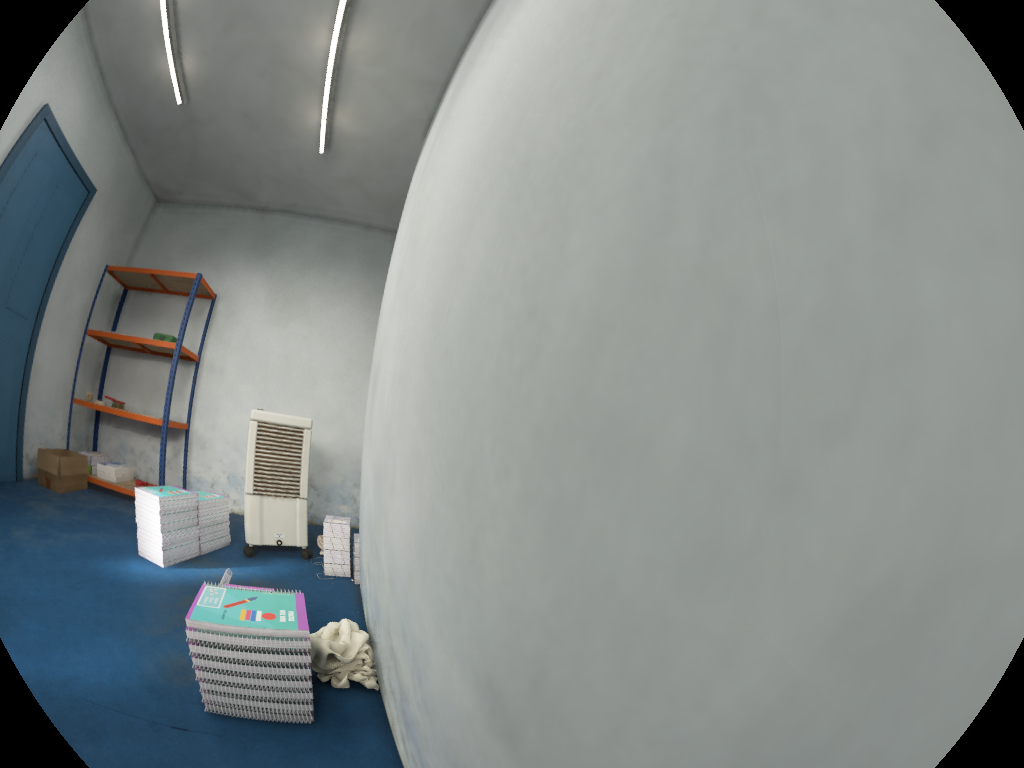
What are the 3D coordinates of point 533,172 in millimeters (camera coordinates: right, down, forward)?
(11, -107, 152)

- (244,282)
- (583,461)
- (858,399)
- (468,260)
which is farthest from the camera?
(244,282)

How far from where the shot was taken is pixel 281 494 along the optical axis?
1441 mm

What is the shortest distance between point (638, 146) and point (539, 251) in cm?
6.1

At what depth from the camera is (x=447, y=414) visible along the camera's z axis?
22.1 centimetres

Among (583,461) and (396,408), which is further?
(396,408)

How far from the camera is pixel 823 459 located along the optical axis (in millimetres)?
37

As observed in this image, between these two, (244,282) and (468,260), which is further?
(244,282)

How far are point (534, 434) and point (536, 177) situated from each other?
12.2 cm

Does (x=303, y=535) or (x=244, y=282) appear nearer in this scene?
(x=303, y=535)

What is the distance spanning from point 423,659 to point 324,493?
2.525 meters

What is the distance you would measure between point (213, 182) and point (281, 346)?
1673 millimetres

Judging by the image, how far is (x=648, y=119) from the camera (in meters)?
0.079

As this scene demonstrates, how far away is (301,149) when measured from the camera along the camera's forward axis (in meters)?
1.732

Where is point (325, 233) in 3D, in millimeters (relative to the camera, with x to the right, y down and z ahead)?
(-1662, -1342, 2557)

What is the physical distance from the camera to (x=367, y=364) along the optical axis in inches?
102.17

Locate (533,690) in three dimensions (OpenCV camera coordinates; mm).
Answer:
(8, 112, 90)

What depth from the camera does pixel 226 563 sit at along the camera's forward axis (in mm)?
1078

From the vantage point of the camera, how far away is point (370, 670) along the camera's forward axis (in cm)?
61.8

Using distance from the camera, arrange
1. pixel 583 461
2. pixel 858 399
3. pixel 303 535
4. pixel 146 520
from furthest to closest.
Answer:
pixel 303 535 > pixel 146 520 > pixel 583 461 > pixel 858 399

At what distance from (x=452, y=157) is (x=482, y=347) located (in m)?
0.399

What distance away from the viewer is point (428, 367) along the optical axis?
296mm

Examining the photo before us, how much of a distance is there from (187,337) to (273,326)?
2.675 feet
